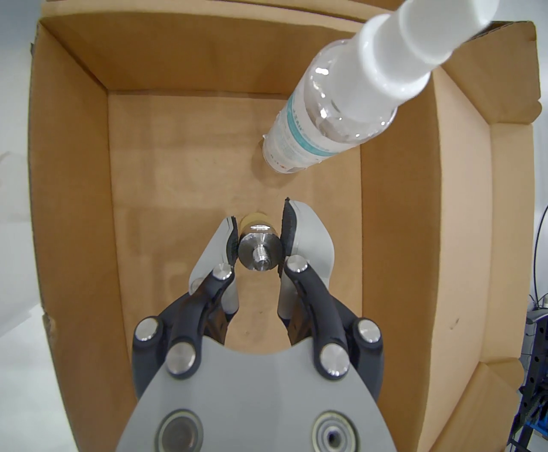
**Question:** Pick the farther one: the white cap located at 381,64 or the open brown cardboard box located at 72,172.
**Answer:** The open brown cardboard box.

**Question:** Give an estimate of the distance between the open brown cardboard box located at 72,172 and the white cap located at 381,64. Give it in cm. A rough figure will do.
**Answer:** 15 cm.

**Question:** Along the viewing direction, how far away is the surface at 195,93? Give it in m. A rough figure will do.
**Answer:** 0.15 m.

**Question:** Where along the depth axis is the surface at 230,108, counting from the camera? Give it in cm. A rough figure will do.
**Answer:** 16 cm.

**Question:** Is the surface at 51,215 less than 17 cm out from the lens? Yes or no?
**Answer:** Yes.

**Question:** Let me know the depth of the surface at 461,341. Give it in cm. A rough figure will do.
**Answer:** 17 cm.

